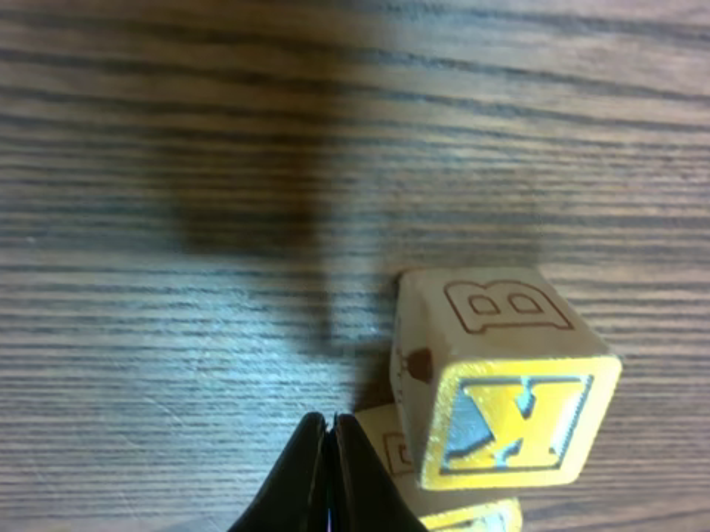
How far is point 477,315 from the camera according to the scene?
8.8 cm

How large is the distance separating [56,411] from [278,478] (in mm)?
71

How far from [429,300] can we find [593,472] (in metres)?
0.088

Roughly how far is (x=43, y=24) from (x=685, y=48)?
0.107 metres

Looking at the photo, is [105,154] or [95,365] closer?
[105,154]

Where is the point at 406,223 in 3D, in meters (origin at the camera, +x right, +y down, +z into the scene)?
(0.010, -0.008, 0.095)

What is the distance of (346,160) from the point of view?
0.088m

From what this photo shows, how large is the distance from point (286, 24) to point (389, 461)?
0.292ft

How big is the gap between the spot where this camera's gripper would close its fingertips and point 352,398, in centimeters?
2.1

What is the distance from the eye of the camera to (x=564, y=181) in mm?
95

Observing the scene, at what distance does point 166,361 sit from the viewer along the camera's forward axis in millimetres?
104

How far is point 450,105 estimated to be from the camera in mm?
86

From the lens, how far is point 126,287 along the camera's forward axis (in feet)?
0.308

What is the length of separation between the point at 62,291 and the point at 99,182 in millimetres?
26

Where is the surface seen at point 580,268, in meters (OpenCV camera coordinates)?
(0.048, 0.000, 0.105)

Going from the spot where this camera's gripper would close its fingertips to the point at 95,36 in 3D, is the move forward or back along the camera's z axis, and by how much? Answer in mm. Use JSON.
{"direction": "back", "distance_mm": 22}

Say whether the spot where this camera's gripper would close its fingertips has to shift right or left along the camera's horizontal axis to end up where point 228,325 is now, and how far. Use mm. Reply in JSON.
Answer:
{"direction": "left", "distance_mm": 21}

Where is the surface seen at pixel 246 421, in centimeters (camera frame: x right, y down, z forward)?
(-2.6, 3.8, 11.5)

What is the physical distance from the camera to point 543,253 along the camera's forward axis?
10.2cm

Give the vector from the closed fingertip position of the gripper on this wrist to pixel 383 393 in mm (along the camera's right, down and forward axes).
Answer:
(13, -4, 21)

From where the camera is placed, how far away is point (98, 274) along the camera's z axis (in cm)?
9.2

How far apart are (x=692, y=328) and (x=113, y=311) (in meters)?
0.132

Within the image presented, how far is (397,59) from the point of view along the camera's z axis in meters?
0.081
